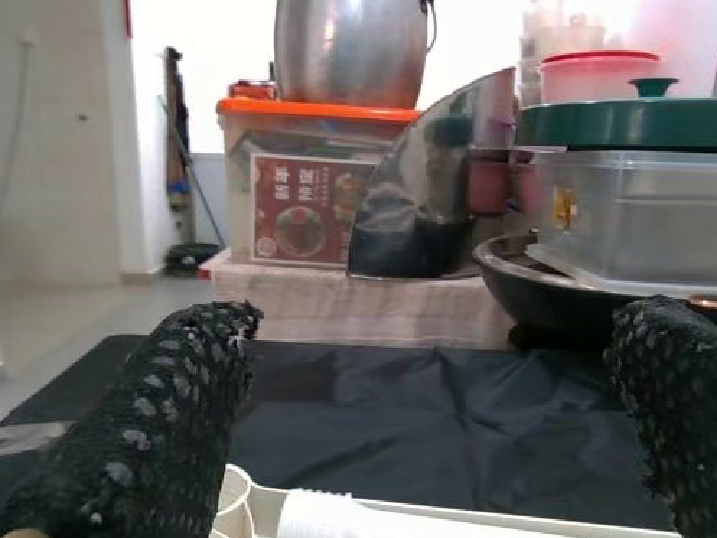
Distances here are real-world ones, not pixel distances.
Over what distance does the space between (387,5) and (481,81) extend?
0.654 feet

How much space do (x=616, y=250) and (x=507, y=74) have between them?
0.52 m

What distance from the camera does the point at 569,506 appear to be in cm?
37.2

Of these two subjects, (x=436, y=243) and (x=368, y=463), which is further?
(x=436, y=243)

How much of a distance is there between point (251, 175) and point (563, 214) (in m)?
0.51

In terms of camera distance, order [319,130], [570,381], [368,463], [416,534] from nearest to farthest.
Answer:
[416,534] → [368,463] → [570,381] → [319,130]

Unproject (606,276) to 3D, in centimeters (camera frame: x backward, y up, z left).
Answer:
(-60.5, -0.8, -26.4)

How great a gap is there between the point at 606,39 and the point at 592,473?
3.491ft

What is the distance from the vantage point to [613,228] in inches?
23.38

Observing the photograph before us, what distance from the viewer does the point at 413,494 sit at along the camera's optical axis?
386 millimetres

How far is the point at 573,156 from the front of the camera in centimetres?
66.8

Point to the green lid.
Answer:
(657, 121)

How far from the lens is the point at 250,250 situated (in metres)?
1.01

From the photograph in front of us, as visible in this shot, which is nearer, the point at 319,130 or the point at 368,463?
the point at 368,463

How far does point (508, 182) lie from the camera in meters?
1.03

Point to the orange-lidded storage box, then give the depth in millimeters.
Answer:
(310,117), 955 millimeters

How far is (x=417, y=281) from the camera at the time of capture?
3.153 feet

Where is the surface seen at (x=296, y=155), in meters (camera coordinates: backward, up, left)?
(-0.972, 0.186, 0.099)

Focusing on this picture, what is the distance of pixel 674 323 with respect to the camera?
8.4 cm
